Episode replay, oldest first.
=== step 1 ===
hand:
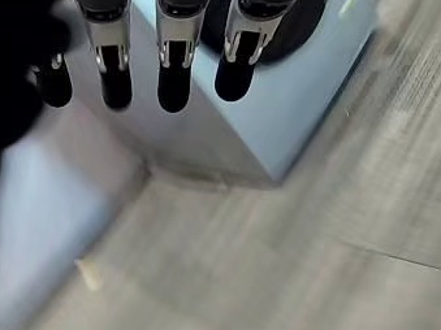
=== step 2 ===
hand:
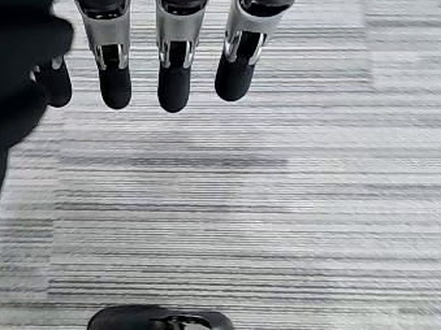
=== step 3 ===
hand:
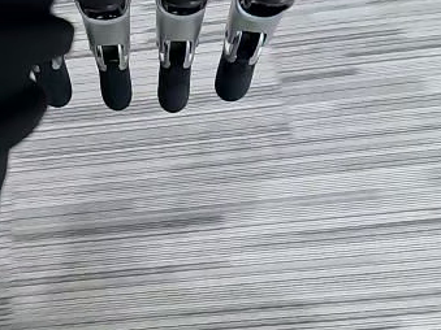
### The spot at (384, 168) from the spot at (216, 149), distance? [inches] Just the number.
10.1

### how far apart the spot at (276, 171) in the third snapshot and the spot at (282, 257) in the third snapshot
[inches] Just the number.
5.3

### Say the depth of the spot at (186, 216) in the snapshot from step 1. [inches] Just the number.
42.0

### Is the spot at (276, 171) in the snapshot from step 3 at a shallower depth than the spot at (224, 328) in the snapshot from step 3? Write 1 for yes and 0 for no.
0

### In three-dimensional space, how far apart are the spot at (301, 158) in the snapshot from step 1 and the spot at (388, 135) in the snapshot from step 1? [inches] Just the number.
6.9

